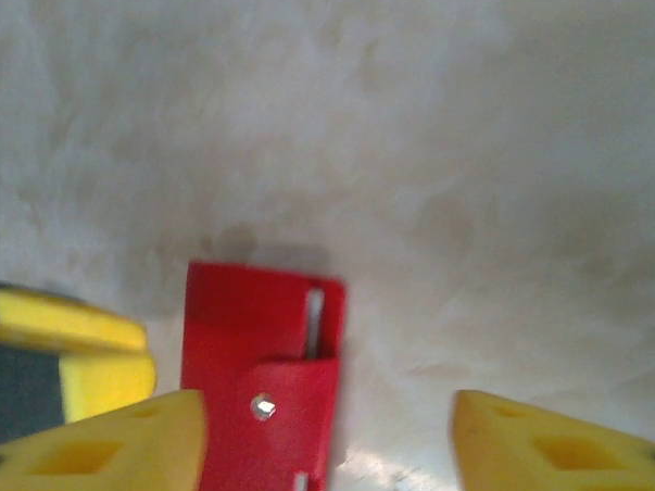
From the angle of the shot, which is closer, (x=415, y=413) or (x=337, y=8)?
(x=415, y=413)

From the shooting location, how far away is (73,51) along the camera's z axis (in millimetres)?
301

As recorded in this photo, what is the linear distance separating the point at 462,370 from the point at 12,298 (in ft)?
0.593

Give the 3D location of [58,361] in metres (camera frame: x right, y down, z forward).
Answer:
(-0.078, 0.033, 0.122)

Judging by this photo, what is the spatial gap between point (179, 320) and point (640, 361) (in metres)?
0.198

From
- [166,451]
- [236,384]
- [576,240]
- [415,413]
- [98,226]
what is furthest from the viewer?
[98,226]

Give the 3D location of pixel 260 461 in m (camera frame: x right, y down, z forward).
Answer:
(-0.027, 0.088, 0.172)

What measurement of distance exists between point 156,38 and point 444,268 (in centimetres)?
21.5

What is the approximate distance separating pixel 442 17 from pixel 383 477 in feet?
0.569

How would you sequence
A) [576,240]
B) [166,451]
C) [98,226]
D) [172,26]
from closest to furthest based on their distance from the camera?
1. [166,451]
2. [576,240]
3. [172,26]
4. [98,226]

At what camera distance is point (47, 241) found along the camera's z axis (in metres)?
0.308

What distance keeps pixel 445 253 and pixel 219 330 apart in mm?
102

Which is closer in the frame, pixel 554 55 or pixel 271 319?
pixel 554 55

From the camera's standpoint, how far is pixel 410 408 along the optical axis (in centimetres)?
15.6

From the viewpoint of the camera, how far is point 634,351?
122mm

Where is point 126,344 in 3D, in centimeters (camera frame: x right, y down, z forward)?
(-9.1, 4.5, 19.2)

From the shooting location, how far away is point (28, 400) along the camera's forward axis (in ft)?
0.389

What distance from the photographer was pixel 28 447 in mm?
66

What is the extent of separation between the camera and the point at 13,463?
0.061 meters

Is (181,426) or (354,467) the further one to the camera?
(354,467)

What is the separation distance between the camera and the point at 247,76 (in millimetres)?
209

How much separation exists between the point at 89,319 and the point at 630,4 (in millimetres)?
229

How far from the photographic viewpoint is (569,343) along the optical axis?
0.130 m
